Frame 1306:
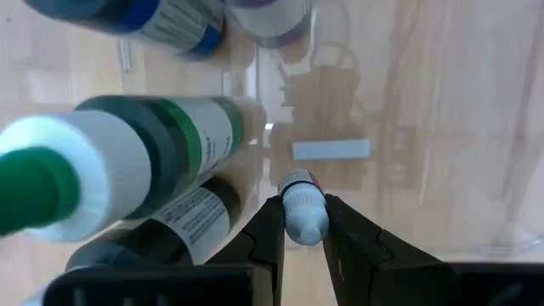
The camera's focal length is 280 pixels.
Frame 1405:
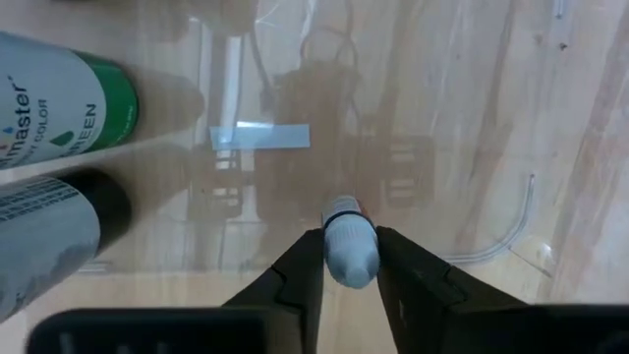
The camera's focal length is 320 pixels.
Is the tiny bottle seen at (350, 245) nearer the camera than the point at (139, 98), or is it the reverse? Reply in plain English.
It looks like the tiny bottle seen at (350, 245) is nearer.

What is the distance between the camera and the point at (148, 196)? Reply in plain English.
Around 13.0 cm.

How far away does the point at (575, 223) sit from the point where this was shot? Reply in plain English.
Approximately 14.0 cm.

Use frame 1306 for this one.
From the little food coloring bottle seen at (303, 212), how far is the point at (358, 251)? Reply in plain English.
I'd say 2.7 cm.

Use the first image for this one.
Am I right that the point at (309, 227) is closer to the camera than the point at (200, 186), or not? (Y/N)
Y

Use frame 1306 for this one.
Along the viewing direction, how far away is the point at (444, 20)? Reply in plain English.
Roughly 11.8 cm.

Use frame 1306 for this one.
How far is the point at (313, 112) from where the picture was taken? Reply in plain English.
Close to 13.2 cm.

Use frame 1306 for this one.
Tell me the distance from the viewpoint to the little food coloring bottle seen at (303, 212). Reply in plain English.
I'd estimate 9.0 cm.

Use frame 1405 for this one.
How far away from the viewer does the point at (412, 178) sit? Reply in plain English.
Somewhere near 13.2 cm.

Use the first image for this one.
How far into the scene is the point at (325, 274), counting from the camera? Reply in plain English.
That's 15.2 cm.

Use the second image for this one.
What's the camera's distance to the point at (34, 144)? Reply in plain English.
Roughly 8.1 cm from the viewpoint.

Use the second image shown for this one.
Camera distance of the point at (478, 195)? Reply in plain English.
That's 13.5 cm.

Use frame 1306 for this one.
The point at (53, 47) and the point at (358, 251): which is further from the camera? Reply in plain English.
Looks like the point at (53, 47).

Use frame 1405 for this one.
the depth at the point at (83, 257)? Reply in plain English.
Maybe 10.4 cm.

